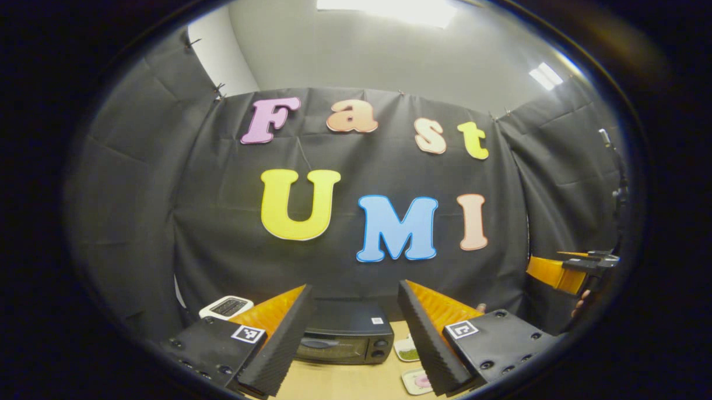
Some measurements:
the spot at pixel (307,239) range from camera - 733 millimeters
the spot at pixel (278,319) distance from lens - 83 millimeters
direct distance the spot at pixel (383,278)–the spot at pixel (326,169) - 607 millimeters
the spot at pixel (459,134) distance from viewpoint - 963 millimeters
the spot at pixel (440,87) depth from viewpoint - 2004 millimeters
